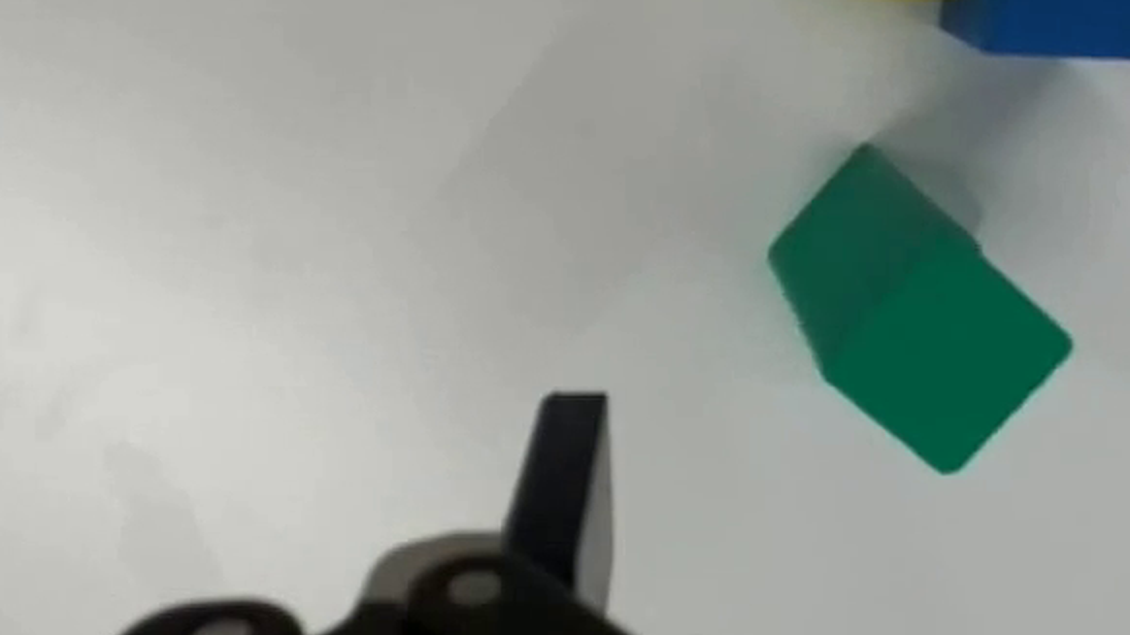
**Question:** i wonder if the green block at column 938, row 346 is wider than 2 centimeters
**Answer:** Yes

**Question:** i need the depth for the green block at column 938, row 346
Report lengths in centimetres. Tell me briefly.
**Answer:** Around 21.6 centimeters.

